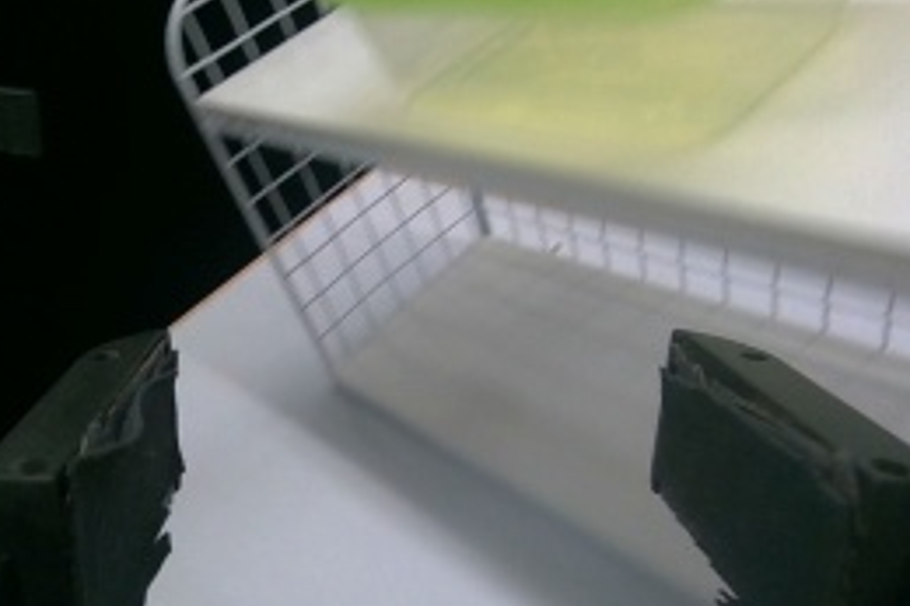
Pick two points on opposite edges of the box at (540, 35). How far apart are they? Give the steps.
True size ≈ 14.1 cm
Opposite edges: (362, 35), (831, 35)
Apparent size = 831 − 362 = 469 px
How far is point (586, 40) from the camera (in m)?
0.203
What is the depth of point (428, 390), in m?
0.464
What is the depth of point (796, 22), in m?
0.195
